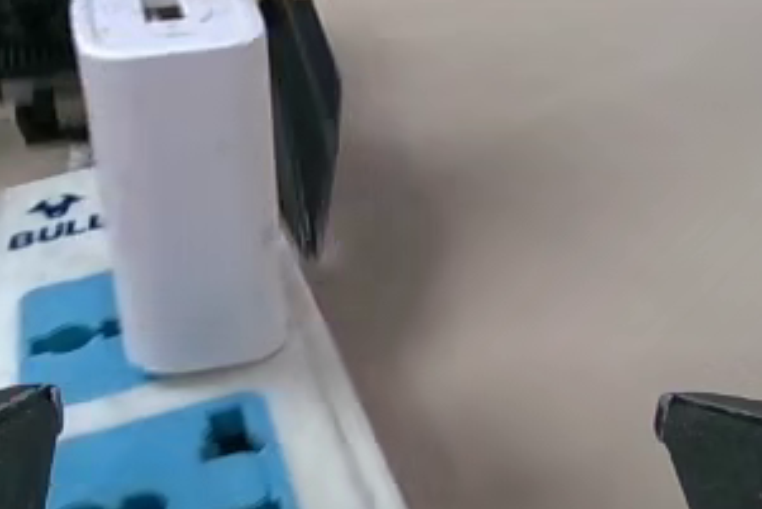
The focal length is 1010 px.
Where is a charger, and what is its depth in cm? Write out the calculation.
Location: (181, 173)
Endpoints: (96, 181), (273, 152)
Size in pixels = sqrt((273 - 96)^2 + (181 - 152)^2) = 179 px
Real size: about 2.4 cm
Distance = focal length * real size / size in pixels = 1010 * 2.4 / 179 = 13.5 cm
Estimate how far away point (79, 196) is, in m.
0.194
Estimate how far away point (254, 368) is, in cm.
14.9
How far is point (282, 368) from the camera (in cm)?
14.9
